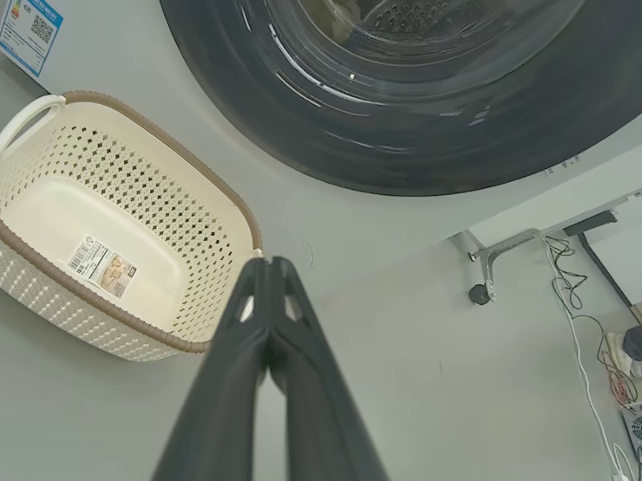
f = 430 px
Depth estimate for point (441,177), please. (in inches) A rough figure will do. Maybe 18 inches.
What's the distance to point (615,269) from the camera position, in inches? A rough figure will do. That's 127 inches.
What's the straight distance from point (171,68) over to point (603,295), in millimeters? About 3205 millimeters.
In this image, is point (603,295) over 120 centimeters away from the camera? yes
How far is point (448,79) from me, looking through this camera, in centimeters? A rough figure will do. Approximately 43 centimeters.
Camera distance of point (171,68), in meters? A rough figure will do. 0.45 meters or so.
